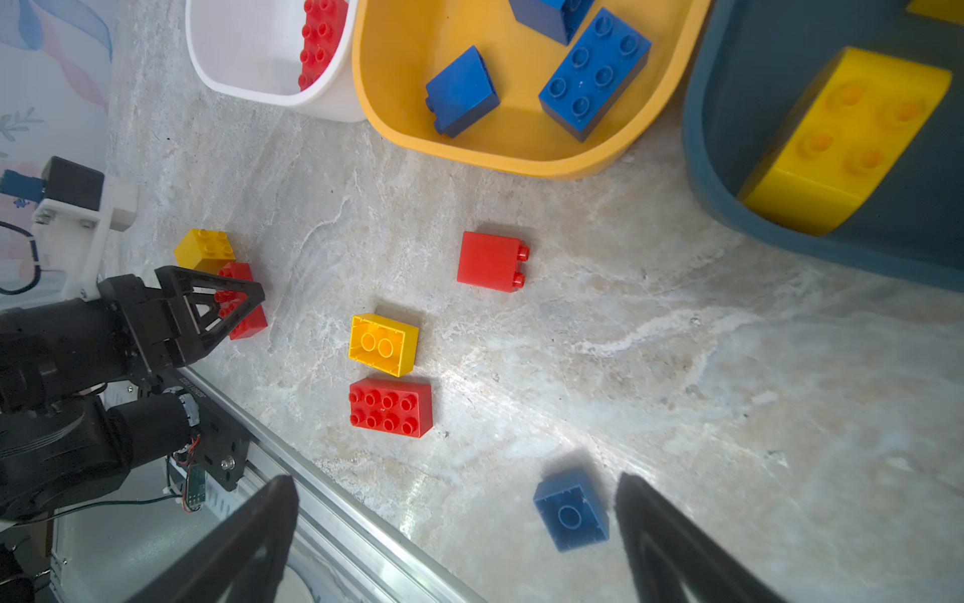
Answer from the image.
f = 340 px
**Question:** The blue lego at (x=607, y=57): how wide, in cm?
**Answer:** 3.4

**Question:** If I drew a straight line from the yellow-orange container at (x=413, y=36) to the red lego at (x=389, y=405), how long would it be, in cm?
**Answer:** 23.1

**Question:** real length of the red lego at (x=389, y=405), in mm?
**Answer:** 66

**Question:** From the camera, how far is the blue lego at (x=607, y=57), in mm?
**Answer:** 172

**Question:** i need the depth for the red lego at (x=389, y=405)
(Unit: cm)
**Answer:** 24.9

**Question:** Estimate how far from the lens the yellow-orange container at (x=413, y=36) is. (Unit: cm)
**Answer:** 21.2

